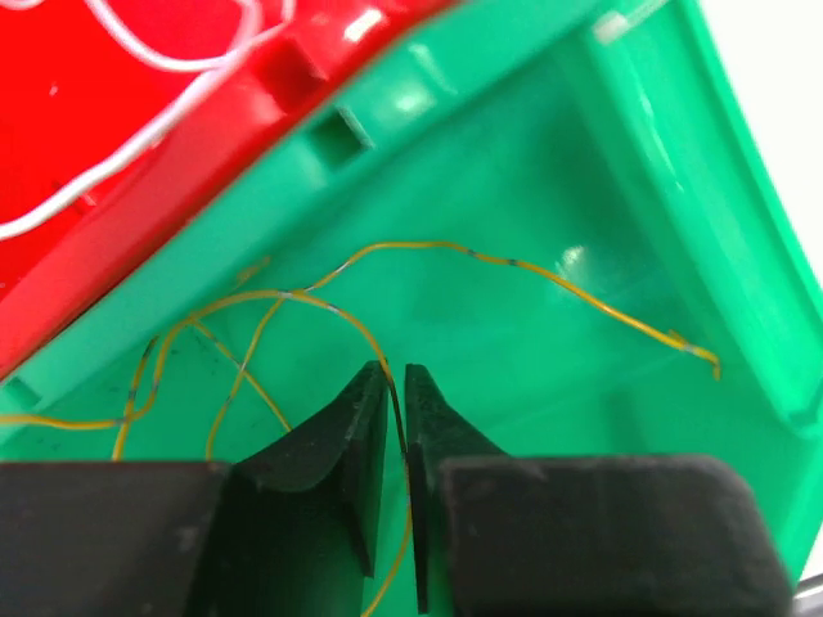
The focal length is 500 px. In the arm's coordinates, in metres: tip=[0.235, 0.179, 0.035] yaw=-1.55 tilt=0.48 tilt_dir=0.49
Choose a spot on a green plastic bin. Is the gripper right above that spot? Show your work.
Green plastic bin: at (567, 135)
Spot straight below the gripper: (413, 334)
Offset right in the image: about 0.042 m
Offset up in the image: about 0.064 m
Image right, in the arm's axes = (cos(yaw), sin(yaw)) = (cos(-1.55), sin(-1.55)) = (0.021, -1.000)
Image up, in the arm's axes = (-sin(yaw), cos(yaw)) = (1.000, 0.021)
Move = offset right * image right + offset up * image up = 0.042 * (0.021, -1.000) + 0.064 * (1.000, 0.021) = (0.065, -0.041) m
Target = tip + move = (0.235, 0.179) + (0.065, -0.041) = (0.300, 0.138) m
Length of the move = sqrt(0.065^2 + (-0.041)^2) = 0.077 m
Lined up (within 0.02 m)? 0.077 >= 0.02, so no
